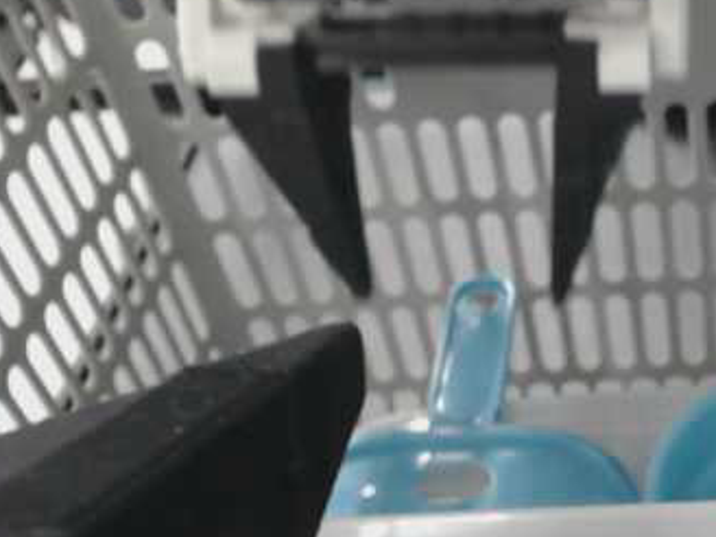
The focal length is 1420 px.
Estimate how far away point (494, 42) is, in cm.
33.8
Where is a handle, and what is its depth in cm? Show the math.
Location: (472, 348)
Edge pixels: (440, 345), (509, 359)
Apparent span = √((509 − 440)² + (359 − 345)²) = 70 px
Physical span ≈ 2.5 cm
Depth = focal length × physical span ÷ apparent span = 1420 × 2.5 ÷ 70 = 50.7 cm
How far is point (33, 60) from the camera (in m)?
0.45
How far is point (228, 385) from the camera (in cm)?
12.4
